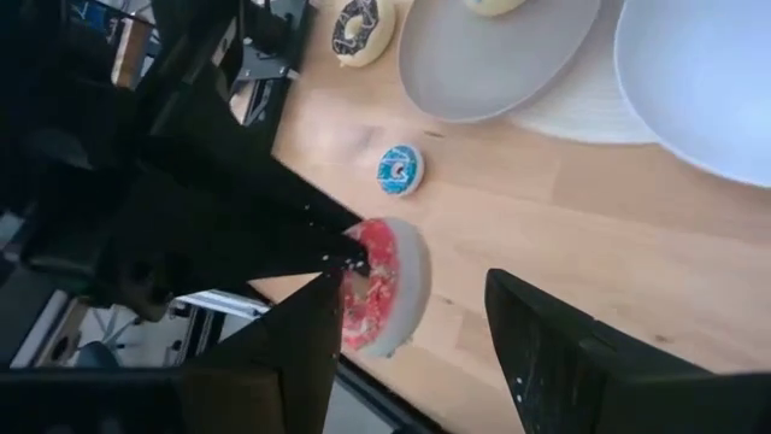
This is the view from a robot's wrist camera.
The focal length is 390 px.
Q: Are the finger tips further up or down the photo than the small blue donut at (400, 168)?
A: down
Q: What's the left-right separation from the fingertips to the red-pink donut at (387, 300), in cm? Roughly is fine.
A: left 1 centimeter
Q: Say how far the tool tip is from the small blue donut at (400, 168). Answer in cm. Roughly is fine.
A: 27 centimeters
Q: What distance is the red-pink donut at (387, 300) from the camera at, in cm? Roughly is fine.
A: 11 centimeters
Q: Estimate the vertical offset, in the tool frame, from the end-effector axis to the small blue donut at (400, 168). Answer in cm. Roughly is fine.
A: down 3 centimeters
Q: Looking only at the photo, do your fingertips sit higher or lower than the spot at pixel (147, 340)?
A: higher
